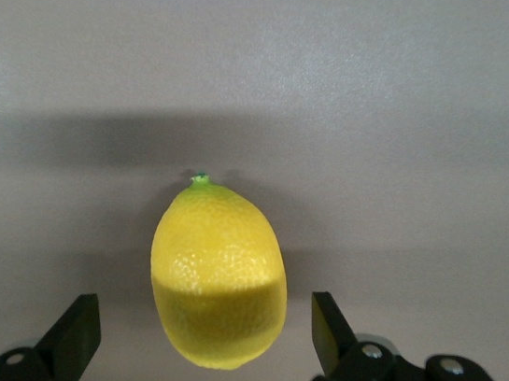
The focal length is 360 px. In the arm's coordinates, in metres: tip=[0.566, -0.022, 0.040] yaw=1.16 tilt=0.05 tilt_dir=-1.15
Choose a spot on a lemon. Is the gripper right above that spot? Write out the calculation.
Lemon: at (219, 276)
Where the gripper would land: (206, 298)
Offset right in the picture ≈ 0.006 m
Offset up in the picture ≈ 0.020 m
Picture right, in the arm's axes = (cos(yaw), sin(yaw)) = (cos(1.16), sin(1.16)) = (0.399, 0.917)
Picture up, in the arm's axes = (-sin(yaw), cos(yaw)) = (-0.917, 0.399)
Move = offset right × picture right + offset up × picture up = 0.006 × (0.399, 0.917) + 0.020 × (-0.917, 0.399) = (-0.016, 0.013) m
New position = tip + move = (0.566, -0.022) + (-0.016, 0.013) = (0.550, -0.009) m
Distance to move = √((-0.016)² + 0.013²) = 0.021 m
Lined up (within 0.02 m)? 0.021 ≥ 0.02, so no
